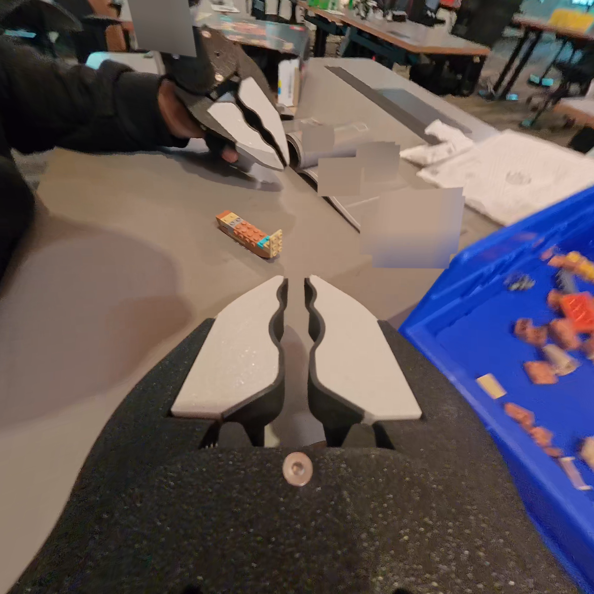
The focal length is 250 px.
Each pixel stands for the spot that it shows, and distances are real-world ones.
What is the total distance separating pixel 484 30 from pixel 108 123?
333.2 cm

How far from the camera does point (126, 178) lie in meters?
0.301

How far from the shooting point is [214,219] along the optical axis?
0.272m

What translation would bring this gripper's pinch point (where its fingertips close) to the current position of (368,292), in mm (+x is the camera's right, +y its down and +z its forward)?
(66, 5, 87)

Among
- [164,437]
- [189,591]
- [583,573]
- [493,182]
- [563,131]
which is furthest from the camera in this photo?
[563,131]

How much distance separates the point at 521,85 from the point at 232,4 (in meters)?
4.814

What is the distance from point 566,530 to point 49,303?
0.337 metres

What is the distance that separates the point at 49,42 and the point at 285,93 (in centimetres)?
42.9

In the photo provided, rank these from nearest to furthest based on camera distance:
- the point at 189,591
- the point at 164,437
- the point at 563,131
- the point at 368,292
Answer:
the point at 189,591
the point at 164,437
the point at 368,292
the point at 563,131

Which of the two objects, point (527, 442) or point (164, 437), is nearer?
point (164, 437)

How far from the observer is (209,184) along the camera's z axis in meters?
0.308

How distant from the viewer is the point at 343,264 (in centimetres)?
24.9

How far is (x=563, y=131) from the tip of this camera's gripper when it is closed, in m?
4.748

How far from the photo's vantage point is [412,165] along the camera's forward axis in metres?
0.383

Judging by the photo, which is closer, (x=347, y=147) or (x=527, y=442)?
(x=527, y=442)

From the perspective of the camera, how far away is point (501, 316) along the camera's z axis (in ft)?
0.736

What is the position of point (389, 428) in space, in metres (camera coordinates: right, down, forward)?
(0.023, 0.032, 0.061)

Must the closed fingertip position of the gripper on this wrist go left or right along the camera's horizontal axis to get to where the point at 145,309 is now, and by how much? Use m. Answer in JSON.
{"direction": "left", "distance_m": 0.121}

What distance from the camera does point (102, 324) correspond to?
7.44 inches

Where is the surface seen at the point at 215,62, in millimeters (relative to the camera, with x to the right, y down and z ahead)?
(-81, -235, 250)

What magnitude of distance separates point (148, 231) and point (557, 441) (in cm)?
37.3

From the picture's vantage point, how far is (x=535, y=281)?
0.253 meters

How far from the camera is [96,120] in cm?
29.6

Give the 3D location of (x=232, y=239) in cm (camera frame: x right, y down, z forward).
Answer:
(-6.6, -5.9, 25.6)

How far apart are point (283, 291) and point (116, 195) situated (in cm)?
27.7

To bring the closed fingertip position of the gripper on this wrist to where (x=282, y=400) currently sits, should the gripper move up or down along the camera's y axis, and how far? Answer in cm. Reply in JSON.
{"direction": "down", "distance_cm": 4.1}

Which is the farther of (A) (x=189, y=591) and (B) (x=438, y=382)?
(B) (x=438, y=382)
